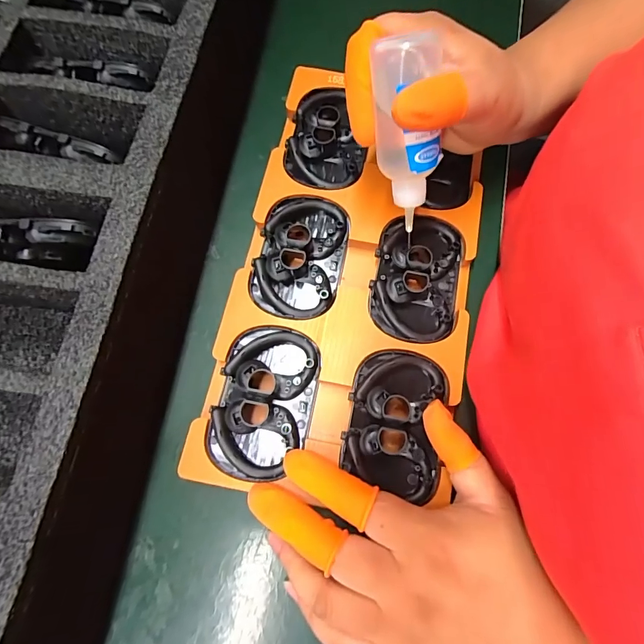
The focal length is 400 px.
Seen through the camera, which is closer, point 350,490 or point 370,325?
point 350,490

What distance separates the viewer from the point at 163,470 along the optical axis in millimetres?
253

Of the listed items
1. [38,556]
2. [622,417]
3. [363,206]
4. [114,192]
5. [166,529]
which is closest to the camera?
[622,417]

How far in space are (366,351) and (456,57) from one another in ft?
0.560

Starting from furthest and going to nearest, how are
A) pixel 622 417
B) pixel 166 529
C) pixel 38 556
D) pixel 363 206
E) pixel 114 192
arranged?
pixel 363 206
pixel 166 529
pixel 114 192
pixel 38 556
pixel 622 417

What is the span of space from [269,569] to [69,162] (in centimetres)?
24.9

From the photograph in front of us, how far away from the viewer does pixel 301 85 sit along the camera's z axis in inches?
11.96

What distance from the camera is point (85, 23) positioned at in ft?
0.794

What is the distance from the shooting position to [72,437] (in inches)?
7.16

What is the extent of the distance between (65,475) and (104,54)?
24.9 cm

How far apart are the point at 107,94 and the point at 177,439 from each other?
8.04 inches

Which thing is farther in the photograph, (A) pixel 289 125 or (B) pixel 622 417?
(A) pixel 289 125

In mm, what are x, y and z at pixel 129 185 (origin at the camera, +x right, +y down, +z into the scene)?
(-99, -71, 210)

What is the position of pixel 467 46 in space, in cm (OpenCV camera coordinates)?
(7.7, -14.5, 19.8)

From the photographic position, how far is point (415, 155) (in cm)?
20.3

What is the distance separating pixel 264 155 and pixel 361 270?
0.407 ft

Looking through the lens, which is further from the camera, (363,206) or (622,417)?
(363,206)

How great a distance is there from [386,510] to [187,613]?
0.430 feet

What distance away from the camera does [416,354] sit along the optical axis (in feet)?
0.816

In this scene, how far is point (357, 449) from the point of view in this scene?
0.754 feet

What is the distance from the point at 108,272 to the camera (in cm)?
19.8

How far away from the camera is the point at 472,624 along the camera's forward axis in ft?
0.619

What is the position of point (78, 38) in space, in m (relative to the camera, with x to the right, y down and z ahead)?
(-0.150, -0.176, 0.250)
